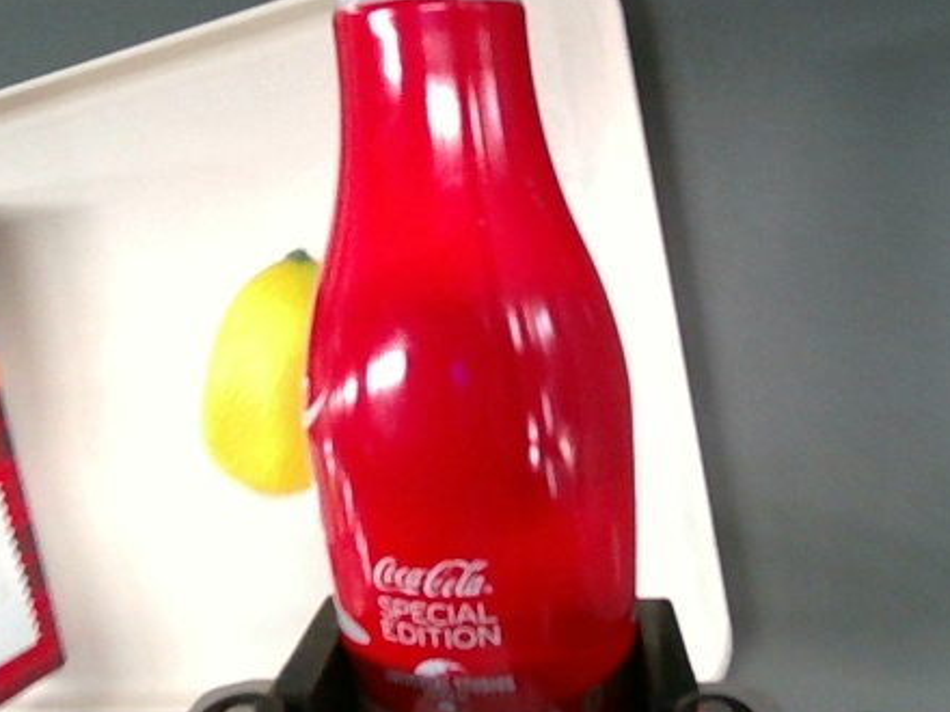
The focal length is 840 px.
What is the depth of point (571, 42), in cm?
26.6
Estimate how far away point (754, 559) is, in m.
0.28
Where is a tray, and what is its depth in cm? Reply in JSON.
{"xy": [121, 160], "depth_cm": 31.8}
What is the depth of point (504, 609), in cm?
11.6
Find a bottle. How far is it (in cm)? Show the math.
Pixel: (469, 374)
Opposite edges: (309, 358), (619, 345)
Size in pixels = √((619 - 309)² + (358 - 345)²) = 310 px
Physical size ≈ 4.4 cm
Depth = focal length · physical size / size in pixels = 840 · 4.4 / 310 = 11.9 cm
